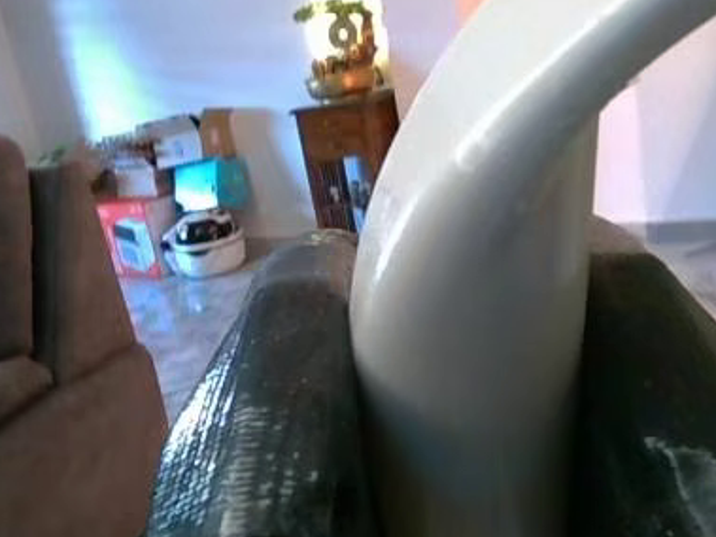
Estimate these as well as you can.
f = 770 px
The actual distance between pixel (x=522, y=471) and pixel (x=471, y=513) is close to 0.006 m.
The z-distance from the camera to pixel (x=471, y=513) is 0.069 m.
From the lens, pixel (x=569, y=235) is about 0.060 m away.
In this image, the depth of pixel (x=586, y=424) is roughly 0.066 m.
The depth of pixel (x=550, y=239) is 0.059 m.
